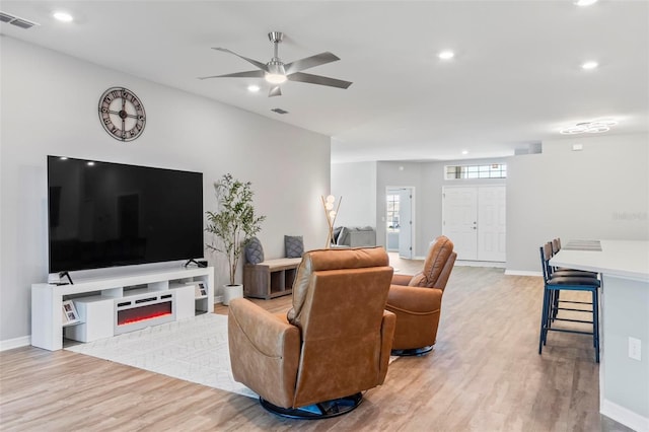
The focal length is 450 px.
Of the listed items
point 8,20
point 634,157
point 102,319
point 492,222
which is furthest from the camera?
point 492,222

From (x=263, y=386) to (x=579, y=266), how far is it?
7.01 feet

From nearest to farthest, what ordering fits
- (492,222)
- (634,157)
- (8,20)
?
1. (8,20)
2. (634,157)
3. (492,222)

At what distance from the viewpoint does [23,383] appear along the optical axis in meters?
3.20

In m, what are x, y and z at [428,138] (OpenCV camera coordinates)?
(2.08, -1.55, 8.92)

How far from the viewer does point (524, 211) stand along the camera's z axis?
913 cm

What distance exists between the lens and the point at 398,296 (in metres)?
3.75

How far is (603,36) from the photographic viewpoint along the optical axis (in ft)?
12.6

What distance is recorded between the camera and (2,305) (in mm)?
3965

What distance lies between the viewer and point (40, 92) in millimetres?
4223

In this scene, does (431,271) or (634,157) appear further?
(634,157)

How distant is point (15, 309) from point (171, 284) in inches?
63.2

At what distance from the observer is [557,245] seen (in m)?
5.34

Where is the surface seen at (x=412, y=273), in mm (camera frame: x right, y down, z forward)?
(1851, 1209, 9406)

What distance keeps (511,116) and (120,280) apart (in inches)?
235

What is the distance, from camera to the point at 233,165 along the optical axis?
254 inches

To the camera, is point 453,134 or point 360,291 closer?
point 360,291

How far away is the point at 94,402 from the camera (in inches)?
114

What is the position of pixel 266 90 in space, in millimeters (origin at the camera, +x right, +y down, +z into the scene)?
(-738, -1586, 5645)

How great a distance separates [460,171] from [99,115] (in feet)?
31.8

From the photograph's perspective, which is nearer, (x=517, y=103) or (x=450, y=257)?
(x=450, y=257)

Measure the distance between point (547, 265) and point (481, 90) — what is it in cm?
243

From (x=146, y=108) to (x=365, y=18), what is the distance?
2.94 m
